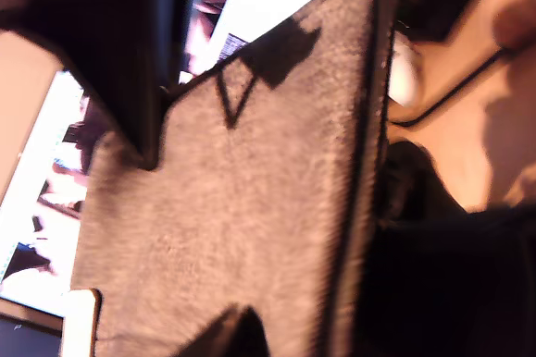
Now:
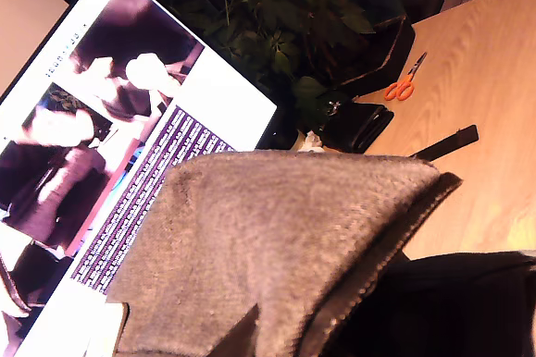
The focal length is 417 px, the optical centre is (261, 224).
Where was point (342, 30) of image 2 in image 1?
out of view
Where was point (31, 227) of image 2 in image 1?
[93, 172]
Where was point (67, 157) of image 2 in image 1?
hidden
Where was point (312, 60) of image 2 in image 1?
out of view
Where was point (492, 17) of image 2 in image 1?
out of view
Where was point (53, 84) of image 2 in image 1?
hidden
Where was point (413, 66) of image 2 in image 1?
out of view
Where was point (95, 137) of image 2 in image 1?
hidden
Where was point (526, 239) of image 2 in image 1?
out of view
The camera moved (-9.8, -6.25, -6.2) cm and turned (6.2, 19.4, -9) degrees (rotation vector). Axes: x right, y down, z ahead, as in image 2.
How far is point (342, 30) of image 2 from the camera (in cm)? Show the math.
In image 1: out of view, so can't triangulate
Estimated depth: about 68.9 cm
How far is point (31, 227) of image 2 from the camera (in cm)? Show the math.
In image 1: (93, 172)
Lens distortion: small
Corrected for the turn = (93, 172) rotated by (-6.2, -19.4, 9) degrees = (-91, 167)
Parallax in x = -91 - 31 = -122 px
Pixels from centre = -91 - 261 = -352 px
Depth = (focal length * move right - pixels from centre * move ahead) / parallax = (417 * (-9.8) - (-352) * (-6.2)) / (-122) = (-4086.6 - 2182.4) / (-122) = -6269 / (-122) = 51.4 cm
